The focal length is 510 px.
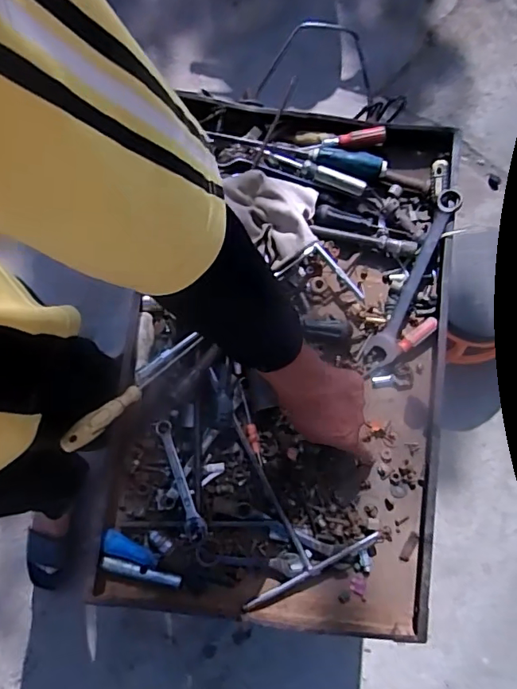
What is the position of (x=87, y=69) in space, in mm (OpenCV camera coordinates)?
(-63, -101, 187)

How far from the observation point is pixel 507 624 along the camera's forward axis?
1.15 metres

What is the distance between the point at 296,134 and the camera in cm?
68.9

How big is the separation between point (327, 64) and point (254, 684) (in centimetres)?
155.8

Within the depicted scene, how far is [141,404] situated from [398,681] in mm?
941

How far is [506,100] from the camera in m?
1.40

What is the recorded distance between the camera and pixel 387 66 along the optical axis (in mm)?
1483

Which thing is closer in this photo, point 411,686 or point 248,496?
point 248,496

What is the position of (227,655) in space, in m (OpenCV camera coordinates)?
(-0.072, 0.715, 1.167)

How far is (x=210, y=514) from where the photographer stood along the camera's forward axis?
23.88 inches

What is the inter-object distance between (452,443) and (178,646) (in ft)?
2.61

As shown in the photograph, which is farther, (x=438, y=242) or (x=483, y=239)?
(x=483, y=239)

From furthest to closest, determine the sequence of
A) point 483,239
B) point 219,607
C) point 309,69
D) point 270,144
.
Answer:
point 309,69 → point 483,239 → point 270,144 → point 219,607

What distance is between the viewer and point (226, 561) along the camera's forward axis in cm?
61.0

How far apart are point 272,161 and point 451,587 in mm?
1038

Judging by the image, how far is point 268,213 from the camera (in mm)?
646

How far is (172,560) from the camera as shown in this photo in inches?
23.95

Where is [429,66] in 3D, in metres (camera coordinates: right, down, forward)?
(0.493, -0.804, 1.470)

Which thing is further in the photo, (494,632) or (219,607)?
(494,632)

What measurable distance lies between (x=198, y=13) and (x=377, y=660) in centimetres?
179.8

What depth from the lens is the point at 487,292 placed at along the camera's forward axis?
1.11 metres

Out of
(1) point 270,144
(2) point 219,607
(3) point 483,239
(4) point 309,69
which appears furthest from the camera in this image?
(4) point 309,69

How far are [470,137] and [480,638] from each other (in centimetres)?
126.1
